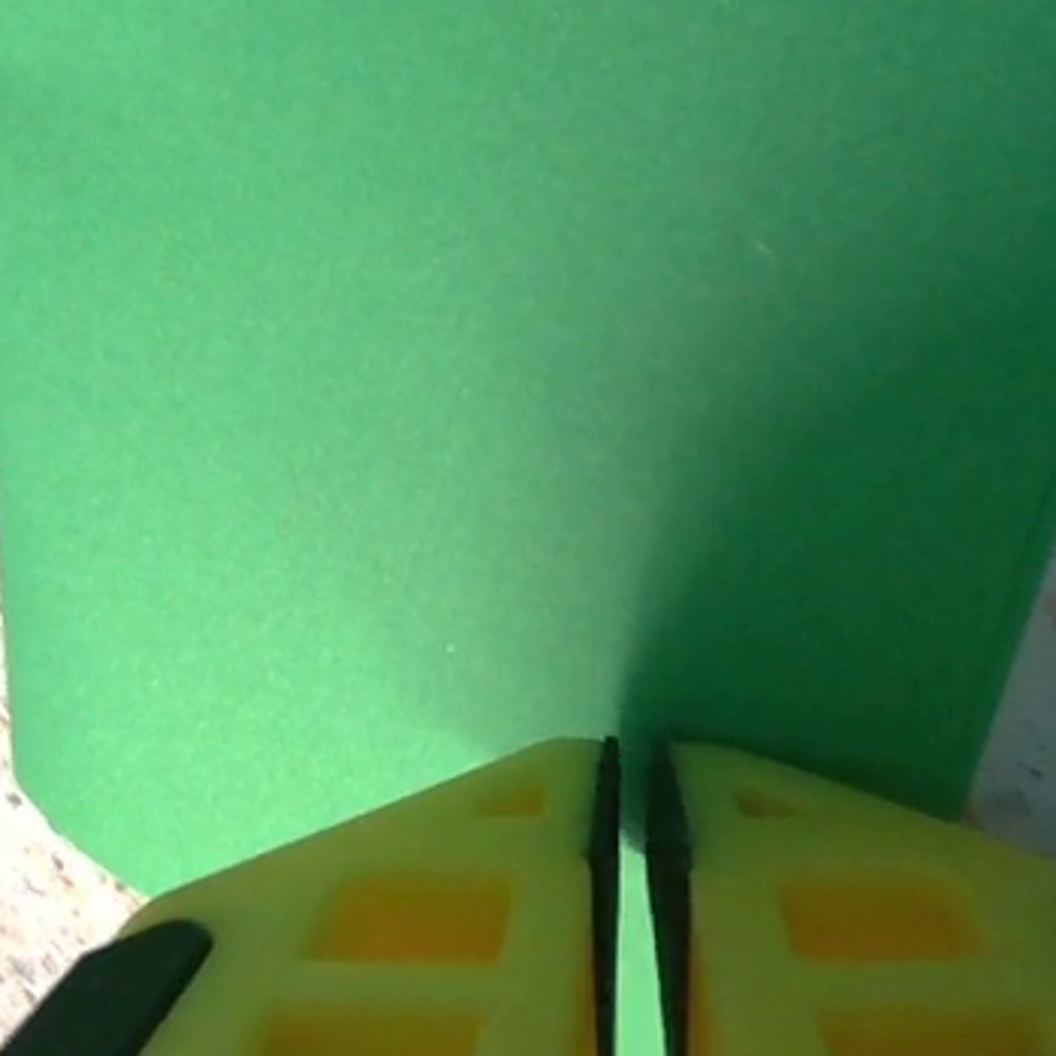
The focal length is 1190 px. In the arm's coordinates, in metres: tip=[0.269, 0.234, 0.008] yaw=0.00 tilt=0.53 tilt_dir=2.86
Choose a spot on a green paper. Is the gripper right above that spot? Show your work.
Green paper: at (562, 167)
Spot straight below the gripper: (648, 787)
Offset right in the picture ~ -0.005 m
Offset up in the picture ~ 0.049 m
Picture right, in the arm's axes = (cos(yaw), sin(yaw)) = (cos(0.00), sin(0.00)) = (1.000, 0.000)
Picture up, in the arm's axes = (-sin(yaw), cos(yaw)) = (0.000, 1.000)
Move = offset right * picture right + offset up * picture up = -0.005 * (1.000, 0.000) + 0.049 * (0.000, 1.000) = (-0.005, 0.049) m
New position = tip + move = (0.269, 0.234) + (-0.005, 0.049) = (0.264, 0.283) m
Length of the move = sqrt((-0.005)**2 + 0.049**2) = 0.049 m
Lined up (within 0.02 m)? 0.049 >= 0.02, so no
